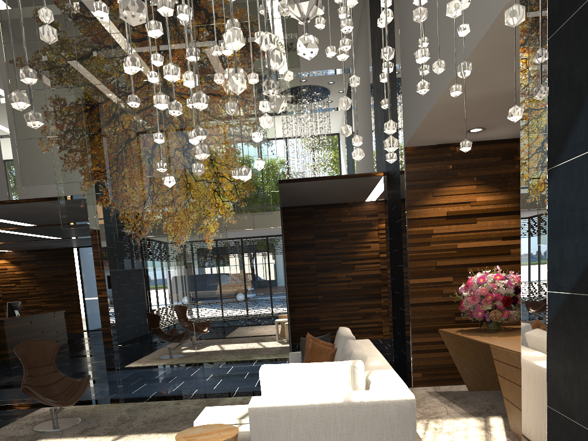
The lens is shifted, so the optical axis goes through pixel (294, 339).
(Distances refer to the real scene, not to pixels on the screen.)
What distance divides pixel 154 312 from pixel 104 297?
766 mm

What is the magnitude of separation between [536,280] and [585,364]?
0.57m

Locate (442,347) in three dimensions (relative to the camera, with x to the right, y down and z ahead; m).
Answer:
(1.76, 0.09, 5.88)

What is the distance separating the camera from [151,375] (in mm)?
7510

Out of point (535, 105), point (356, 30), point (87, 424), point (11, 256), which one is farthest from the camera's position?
point (11, 256)

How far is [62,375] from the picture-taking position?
5531 mm

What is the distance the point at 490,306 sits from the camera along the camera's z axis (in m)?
4.81

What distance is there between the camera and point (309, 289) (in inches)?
400

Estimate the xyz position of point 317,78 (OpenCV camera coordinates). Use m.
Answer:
(0.33, -3.61, 6.84)

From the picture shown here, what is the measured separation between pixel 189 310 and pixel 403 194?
3.49 metres

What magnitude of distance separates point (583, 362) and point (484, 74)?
253 centimetres

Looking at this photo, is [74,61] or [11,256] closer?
[74,61]

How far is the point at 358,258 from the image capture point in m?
10.0

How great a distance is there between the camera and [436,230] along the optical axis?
5710mm

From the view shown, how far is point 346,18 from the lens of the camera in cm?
126

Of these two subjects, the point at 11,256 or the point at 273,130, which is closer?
the point at 273,130

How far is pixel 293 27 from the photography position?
233 inches

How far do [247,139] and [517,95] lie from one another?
3.18 meters

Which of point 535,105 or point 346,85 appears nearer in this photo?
point 535,105

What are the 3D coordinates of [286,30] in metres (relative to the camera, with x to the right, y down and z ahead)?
(-0.09, -3.69, 5.92)

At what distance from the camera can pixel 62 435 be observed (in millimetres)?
4978

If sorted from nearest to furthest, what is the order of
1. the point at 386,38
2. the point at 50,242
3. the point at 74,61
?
the point at 386,38 → the point at 74,61 → the point at 50,242

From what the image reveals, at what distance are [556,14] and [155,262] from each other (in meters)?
5.14
